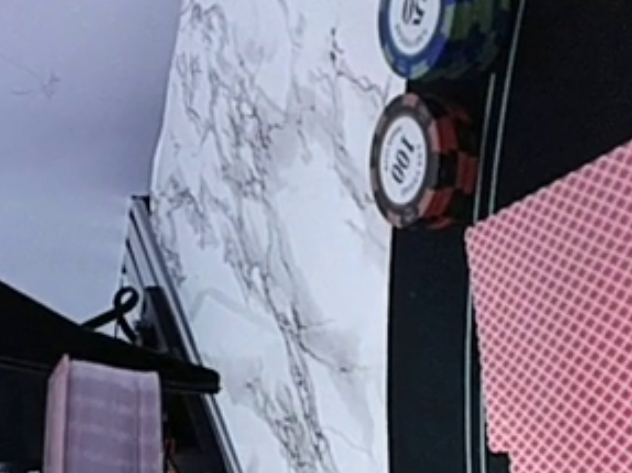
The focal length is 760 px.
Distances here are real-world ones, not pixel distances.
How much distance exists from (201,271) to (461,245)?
0.887 feet

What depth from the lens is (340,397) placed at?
0.951ft

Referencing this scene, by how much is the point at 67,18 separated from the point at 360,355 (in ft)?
1.330

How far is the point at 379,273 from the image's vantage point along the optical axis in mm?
267

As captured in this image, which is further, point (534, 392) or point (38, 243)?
point (38, 243)

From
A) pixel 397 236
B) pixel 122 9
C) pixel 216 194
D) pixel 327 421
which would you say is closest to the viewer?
pixel 397 236

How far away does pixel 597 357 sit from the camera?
16.7cm

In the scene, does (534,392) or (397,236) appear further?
(397,236)

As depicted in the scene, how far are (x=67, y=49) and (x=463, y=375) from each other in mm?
465

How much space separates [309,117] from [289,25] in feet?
0.167

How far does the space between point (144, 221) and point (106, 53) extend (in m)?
0.140

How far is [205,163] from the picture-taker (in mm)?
459

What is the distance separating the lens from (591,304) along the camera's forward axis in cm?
17.1

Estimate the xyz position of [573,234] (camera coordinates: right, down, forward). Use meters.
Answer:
(0.063, -0.001, 0.177)

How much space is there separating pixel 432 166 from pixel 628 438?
0.300 feet

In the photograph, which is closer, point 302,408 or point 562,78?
point 562,78

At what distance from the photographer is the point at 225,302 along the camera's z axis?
0.418m

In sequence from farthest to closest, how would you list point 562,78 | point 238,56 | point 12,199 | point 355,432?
point 12,199 → point 238,56 → point 355,432 → point 562,78

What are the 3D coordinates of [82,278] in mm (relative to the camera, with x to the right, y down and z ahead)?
(-222, 40, 700)

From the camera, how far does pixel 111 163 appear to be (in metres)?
0.640

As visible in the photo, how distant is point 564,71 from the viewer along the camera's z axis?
0.594ft

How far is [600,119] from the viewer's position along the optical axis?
0.559 ft

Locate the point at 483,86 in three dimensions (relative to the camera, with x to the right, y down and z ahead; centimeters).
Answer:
(4.8, -4.2, 21.1)
